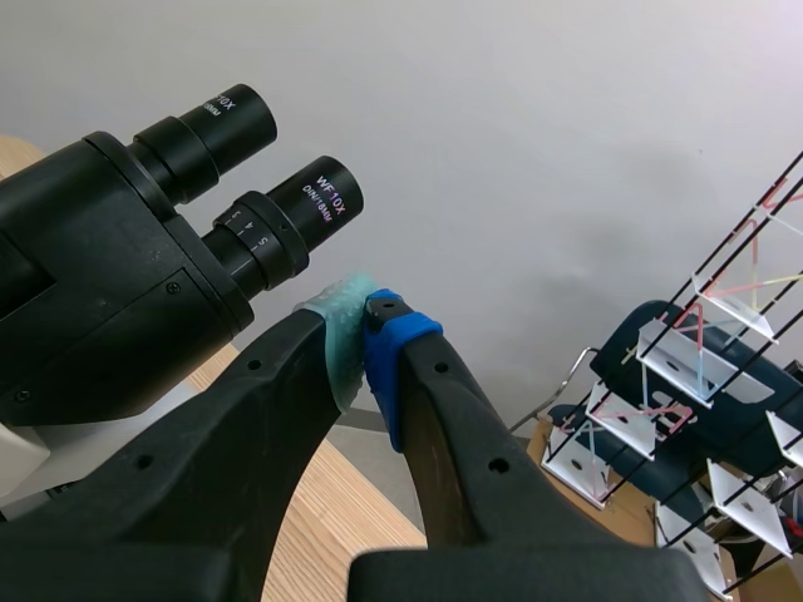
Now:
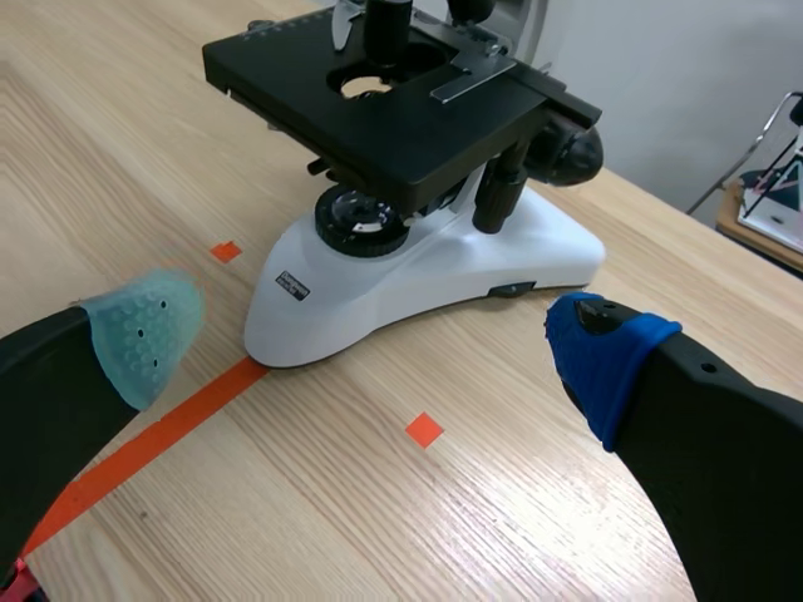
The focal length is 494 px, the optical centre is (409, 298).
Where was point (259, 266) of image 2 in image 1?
out of view
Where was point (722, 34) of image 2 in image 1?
[538, 283]
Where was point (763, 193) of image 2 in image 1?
[570, 433]
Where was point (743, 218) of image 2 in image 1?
[546, 463]
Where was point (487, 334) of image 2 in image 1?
out of view
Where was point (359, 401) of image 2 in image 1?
out of view
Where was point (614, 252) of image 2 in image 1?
out of view
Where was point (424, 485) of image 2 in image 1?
out of view
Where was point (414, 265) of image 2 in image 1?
out of view
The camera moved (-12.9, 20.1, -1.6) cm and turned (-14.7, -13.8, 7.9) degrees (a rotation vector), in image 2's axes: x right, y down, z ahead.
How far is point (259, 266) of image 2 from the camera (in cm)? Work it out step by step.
Match in image 1: out of view, so can't triangulate
Depth by eye ~ 39.6 cm
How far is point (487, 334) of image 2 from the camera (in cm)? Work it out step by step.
Match in image 1: out of view, so can't triangulate
Depth by eye ~ 38.9 cm
